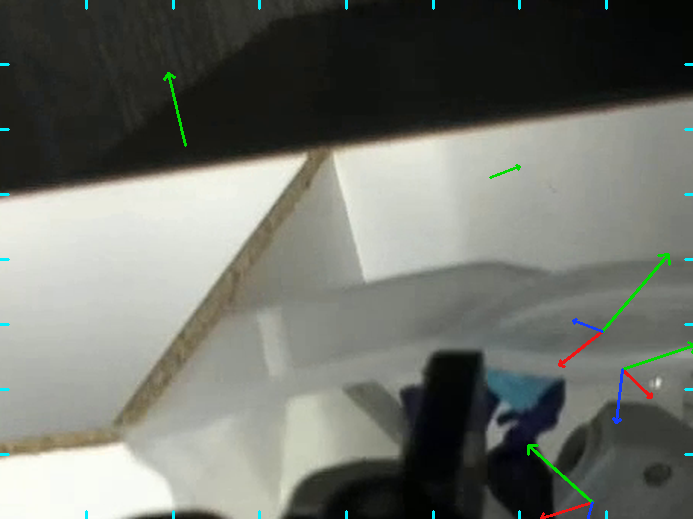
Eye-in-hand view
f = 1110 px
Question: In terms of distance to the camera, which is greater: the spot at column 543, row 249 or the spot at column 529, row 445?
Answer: The spot at column 543, row 249.

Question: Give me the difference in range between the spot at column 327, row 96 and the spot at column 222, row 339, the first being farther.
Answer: About 0.570 meters.

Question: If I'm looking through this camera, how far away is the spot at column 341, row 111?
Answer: About 0.732 meters.

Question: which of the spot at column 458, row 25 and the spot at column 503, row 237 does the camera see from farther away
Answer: The spot at column 458, row 25.

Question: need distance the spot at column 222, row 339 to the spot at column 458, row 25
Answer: About 0.746 meters.

